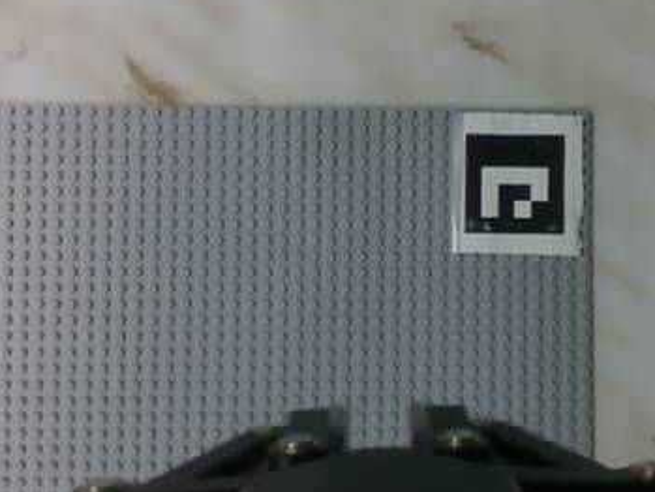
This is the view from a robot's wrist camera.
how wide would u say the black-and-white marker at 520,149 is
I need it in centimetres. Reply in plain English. Side to side, the width of the black-and-white marker at 520,149 is about 6.3 cm.
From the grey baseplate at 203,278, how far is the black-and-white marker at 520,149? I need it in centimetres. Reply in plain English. The distance of the grey baseplate at 203,278 from the black-and-white marker at 520,149 is about 17.3 cm.
